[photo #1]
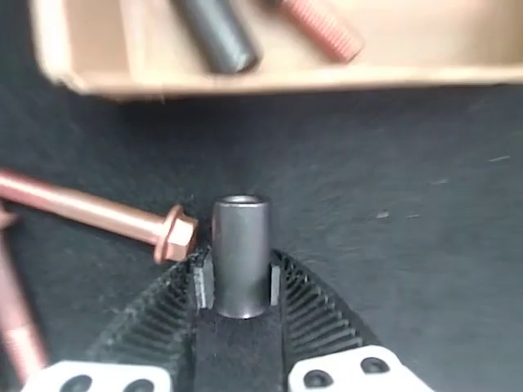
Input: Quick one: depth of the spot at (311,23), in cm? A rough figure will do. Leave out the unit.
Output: 13
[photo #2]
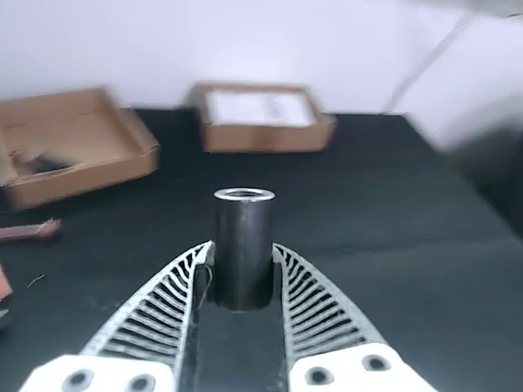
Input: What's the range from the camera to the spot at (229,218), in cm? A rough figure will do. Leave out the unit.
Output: 12
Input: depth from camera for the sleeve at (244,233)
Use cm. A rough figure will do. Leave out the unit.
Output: 12
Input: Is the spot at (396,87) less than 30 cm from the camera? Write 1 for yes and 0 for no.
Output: 0
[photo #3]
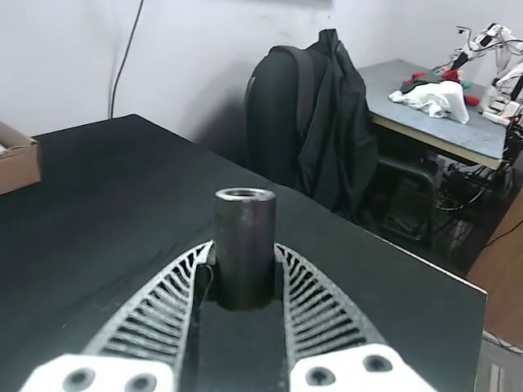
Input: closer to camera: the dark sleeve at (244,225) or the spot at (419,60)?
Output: dark sleeve at (244,225)
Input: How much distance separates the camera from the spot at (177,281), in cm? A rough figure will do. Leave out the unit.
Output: 11
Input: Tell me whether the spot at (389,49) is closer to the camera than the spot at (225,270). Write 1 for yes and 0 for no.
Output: 0
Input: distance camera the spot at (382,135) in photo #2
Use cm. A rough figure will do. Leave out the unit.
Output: 66
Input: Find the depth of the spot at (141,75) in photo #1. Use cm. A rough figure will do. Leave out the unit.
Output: 14
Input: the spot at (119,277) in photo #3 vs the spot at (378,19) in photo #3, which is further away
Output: spot at (378,19) in photo #3
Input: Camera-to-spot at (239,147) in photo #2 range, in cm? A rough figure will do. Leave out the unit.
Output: 53
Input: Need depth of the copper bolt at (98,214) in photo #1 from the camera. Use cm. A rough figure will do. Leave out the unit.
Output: 14
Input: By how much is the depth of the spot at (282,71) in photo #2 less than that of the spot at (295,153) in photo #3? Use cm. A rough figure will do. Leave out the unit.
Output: 21
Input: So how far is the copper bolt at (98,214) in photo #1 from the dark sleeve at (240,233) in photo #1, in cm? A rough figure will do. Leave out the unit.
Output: 6
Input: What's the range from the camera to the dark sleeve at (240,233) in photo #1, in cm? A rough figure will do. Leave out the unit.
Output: 12
